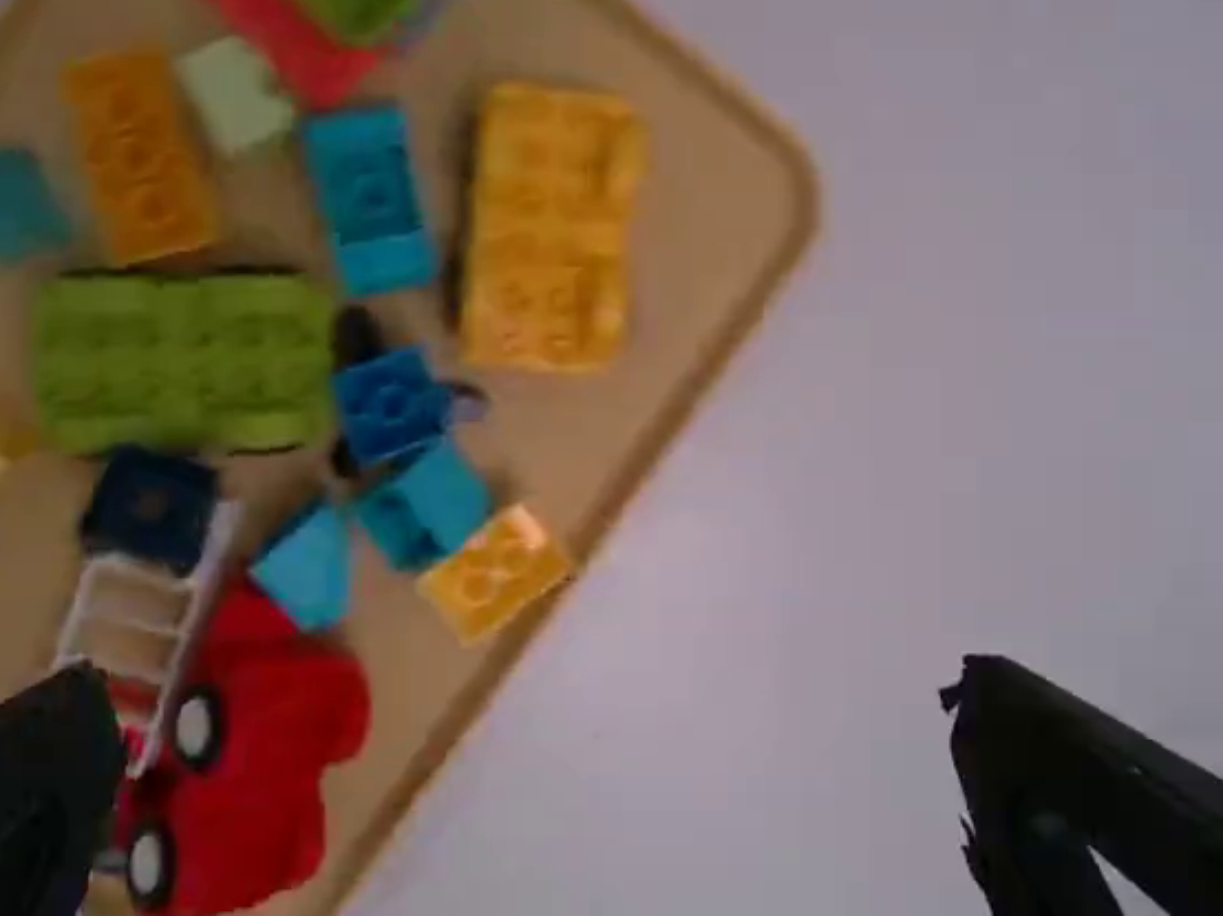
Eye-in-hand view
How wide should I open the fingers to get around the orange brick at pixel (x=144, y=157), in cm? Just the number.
3.7
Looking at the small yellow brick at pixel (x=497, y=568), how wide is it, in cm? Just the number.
3.3
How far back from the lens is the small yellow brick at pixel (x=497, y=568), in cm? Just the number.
30.2
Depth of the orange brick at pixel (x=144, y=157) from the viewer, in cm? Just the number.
27.6
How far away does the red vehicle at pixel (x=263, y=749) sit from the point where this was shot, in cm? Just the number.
27.3
